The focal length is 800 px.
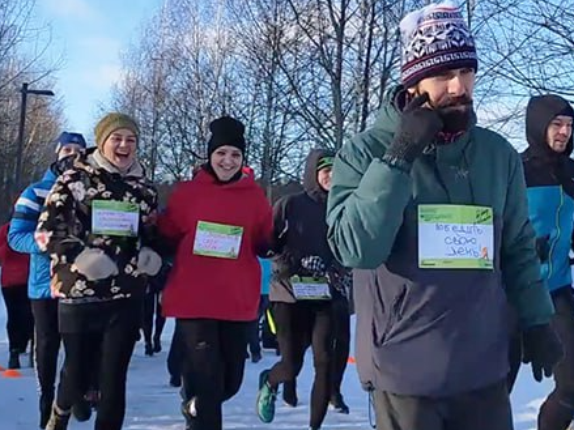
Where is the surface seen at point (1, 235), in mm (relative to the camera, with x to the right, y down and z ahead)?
(-2857, 210, 8118)

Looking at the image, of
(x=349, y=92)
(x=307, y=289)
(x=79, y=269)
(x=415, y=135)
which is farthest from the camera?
(x=349, y=92)

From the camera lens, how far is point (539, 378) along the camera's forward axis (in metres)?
2.80

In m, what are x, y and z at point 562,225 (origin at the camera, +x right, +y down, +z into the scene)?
(1.56, 0.06, 4.52)

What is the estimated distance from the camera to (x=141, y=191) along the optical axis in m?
4.53

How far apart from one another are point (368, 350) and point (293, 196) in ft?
10.8

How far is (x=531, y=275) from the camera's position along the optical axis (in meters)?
2.64

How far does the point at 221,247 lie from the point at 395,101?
6.64 feet

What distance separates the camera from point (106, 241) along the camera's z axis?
4340 mm

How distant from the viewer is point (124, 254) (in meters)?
4.36

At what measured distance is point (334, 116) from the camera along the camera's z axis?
14.1m

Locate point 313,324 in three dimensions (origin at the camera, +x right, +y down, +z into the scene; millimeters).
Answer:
(181, 760, 5567)

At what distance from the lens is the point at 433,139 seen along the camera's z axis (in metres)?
2.37

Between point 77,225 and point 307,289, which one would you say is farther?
point 307,289

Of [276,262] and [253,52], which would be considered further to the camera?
[253,52]

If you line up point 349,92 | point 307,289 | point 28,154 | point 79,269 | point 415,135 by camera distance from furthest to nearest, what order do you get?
1. point 28,154
2. point 349,92
3. point 307,289
4. point 79,269
5. point 415,135

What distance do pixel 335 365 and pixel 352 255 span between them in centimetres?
334

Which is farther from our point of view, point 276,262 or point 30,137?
point 30,137

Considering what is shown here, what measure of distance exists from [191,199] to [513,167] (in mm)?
2208

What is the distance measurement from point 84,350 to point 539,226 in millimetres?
2567

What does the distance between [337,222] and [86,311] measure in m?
2.24

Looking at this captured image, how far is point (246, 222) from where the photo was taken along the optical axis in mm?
4493

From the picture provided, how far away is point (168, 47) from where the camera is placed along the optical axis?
25.0m
